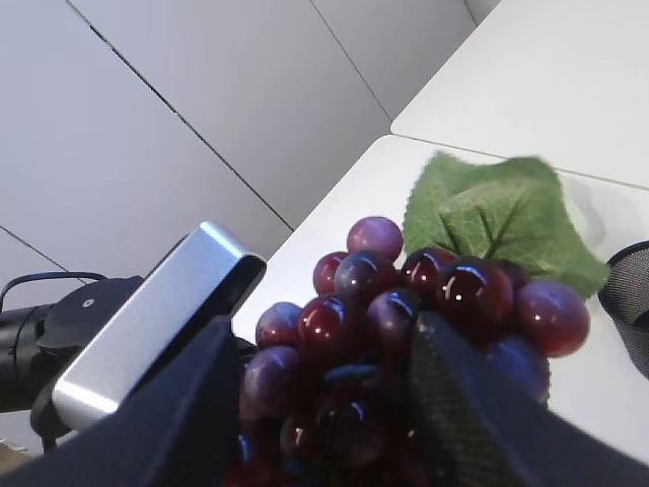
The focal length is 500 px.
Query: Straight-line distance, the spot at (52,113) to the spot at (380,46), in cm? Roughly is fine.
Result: Roughly 81 centimetres.
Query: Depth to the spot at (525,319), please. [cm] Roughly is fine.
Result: Roughly 12 centimetres.
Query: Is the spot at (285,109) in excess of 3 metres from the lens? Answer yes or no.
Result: No.
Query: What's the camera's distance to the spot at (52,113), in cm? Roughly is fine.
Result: Roughly 101 centimetres.
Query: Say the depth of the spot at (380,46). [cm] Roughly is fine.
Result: Roughly 134 centimetres.
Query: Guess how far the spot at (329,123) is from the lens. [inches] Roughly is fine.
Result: Roughly 53 inches.
